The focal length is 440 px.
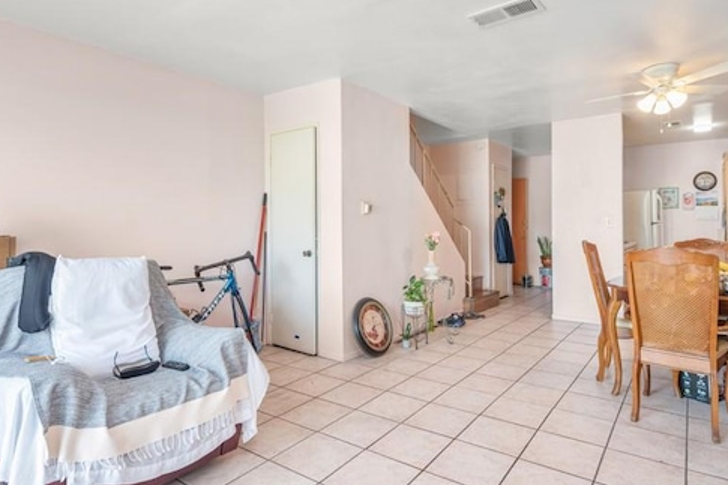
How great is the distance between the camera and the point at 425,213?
16.8 ft

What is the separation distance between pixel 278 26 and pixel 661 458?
3.37 m

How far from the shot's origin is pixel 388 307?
4531 millimetres

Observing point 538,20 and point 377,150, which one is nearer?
point 538,20

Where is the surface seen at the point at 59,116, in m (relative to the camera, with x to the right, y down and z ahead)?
(-2.07, -0.87, 3.07)

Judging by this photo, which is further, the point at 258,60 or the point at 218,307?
the point at 218,307

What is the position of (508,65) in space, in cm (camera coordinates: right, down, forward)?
(120, -147, 345)

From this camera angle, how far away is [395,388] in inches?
133

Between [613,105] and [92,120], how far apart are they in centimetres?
491

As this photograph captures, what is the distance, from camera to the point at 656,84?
3.53m

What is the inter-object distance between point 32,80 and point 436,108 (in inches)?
142

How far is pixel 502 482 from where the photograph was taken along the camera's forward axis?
7.06 feet

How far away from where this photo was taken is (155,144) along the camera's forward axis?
359cm

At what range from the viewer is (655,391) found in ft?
10.5

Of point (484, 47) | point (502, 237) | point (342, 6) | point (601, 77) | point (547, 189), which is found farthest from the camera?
point (547, 189)

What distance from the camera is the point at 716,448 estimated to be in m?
2.37

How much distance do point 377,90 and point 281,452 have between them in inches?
127

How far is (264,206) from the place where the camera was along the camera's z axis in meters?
4.44

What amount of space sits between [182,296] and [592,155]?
15.6ft

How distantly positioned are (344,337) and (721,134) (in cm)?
622

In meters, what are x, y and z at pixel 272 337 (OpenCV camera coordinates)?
(-0.90, 0.93, 4.52)

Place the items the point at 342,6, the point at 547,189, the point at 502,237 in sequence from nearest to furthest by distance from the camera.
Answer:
the point at 342,6
the point at 502,237
the point at 547,189

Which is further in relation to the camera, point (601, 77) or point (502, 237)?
point (502, 237)
